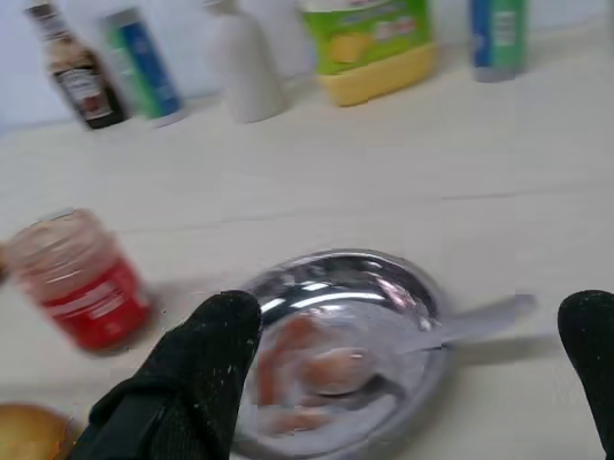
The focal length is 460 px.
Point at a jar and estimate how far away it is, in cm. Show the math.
Location: (64, 259)
Opposite edges: (36, 224), (128, 335)
Span in the image = √((128 - 36)² + (335 - 224)²) = 144 px
Actual span ≈ 8.3 cm
Distance from the camera = focal length · actual span / span in the image = 460 · 8.3 / 144 = 26.5 cm
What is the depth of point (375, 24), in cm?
48.6
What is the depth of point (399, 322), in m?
0.233
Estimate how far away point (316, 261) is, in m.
0.271
